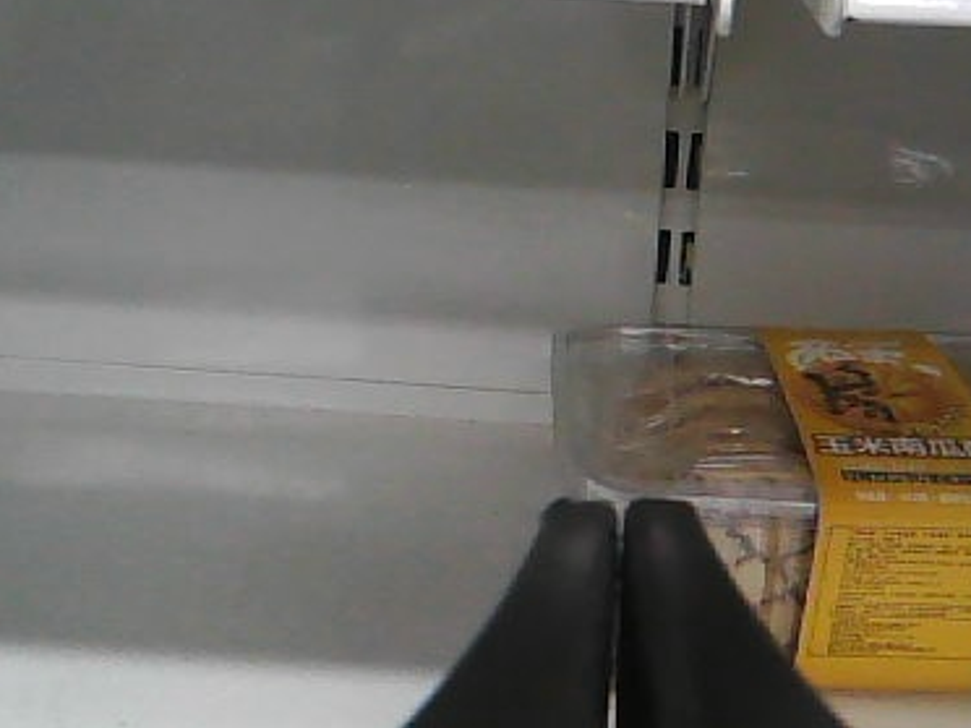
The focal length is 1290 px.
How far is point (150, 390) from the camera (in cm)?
66.1
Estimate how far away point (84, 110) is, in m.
0.618
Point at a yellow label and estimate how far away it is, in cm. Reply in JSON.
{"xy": [927, 497], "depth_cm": 42.4}
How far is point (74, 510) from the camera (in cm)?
56.5
